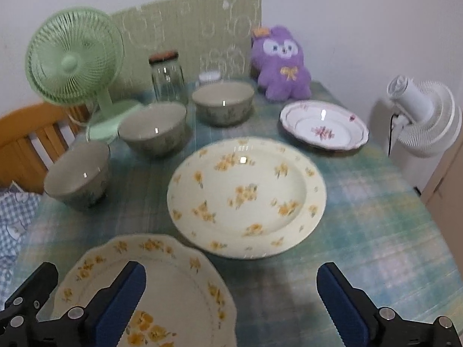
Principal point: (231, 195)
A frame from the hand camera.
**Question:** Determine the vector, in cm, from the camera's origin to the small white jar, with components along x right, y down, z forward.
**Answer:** [-4.7, -28.7, 48.4]

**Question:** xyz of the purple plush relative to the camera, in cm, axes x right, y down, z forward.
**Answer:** [12.1, -32.0, 47.2]

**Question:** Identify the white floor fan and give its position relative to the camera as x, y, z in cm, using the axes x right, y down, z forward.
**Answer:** [59.1, -26.2, 50.6]

